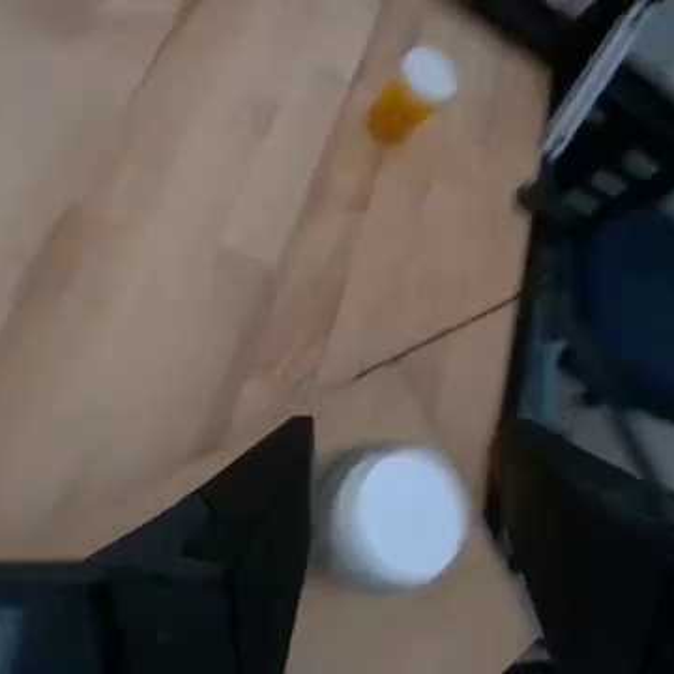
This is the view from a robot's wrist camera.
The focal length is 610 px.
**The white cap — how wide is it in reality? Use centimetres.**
5.5 centimetres

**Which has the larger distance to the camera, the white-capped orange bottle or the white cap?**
the white-capped orange bottle

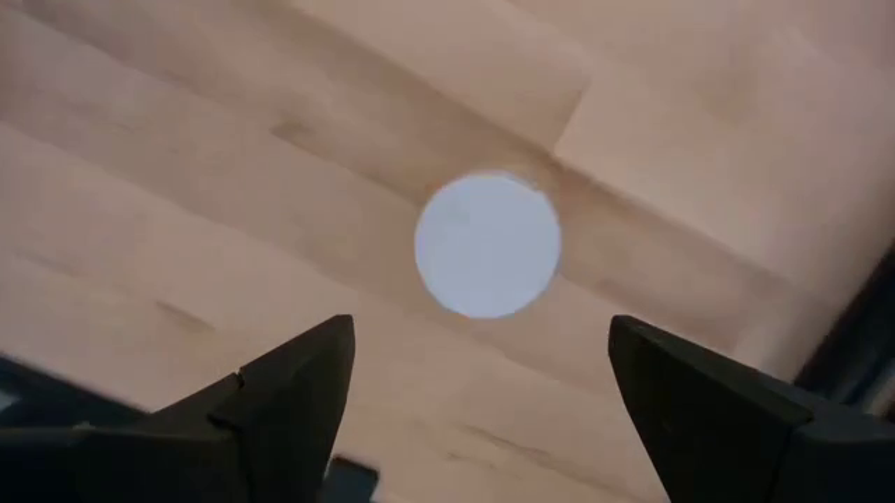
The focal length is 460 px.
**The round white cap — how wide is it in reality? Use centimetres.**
4.4 centimetres

